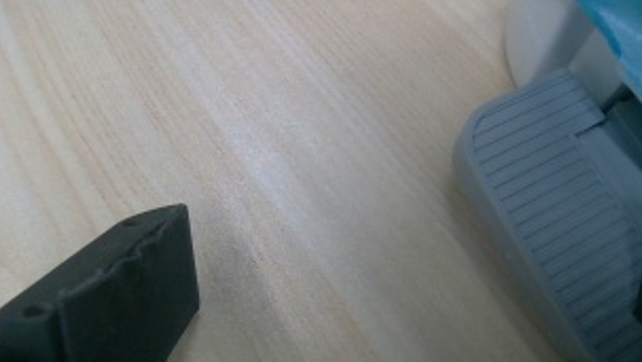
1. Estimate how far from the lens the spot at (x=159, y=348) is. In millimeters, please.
76 mm, roughly.
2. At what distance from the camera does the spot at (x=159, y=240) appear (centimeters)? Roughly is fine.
Roughly 8 cm from the viewpoint.
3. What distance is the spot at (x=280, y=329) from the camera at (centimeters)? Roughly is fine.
It's about 10 cm away.
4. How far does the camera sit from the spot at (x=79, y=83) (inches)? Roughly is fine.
Looks like 5 in.
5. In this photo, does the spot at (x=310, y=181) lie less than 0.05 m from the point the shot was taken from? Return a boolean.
false
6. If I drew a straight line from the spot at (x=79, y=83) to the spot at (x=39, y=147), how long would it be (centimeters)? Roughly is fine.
Somewhere around 2 cm.
